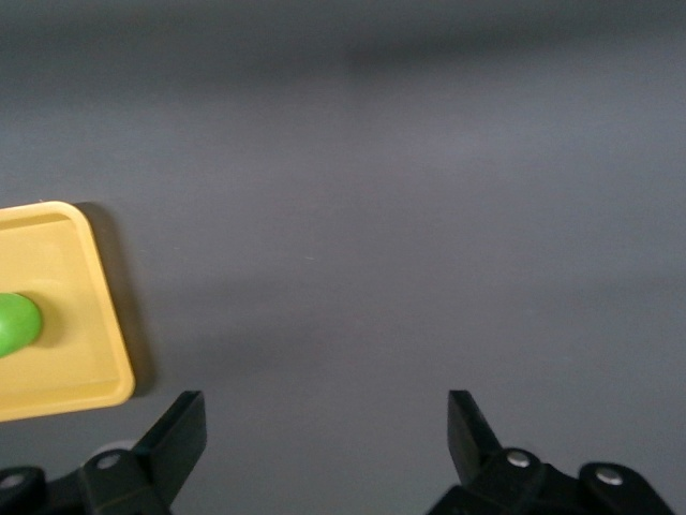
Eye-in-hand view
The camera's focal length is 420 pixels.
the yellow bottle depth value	can't see any yellow bottle
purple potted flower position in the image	not in this picture
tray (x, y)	(65, 392)
